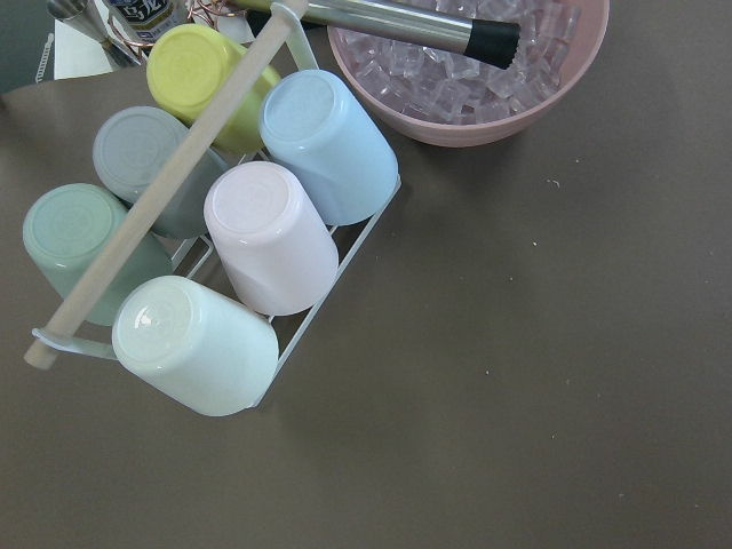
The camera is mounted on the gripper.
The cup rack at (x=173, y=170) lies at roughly 11.4 inches from the camera.
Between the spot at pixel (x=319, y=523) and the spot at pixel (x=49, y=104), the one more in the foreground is the spot at pixel (x=319, y=523).
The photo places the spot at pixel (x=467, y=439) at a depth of 15.9 inches.
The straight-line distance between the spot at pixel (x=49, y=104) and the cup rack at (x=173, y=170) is 12.7 inches.
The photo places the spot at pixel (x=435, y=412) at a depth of 16.2 inches.
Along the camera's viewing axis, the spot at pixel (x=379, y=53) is 16.4 inches out.
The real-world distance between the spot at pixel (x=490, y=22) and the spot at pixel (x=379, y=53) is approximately 3.5 inches.
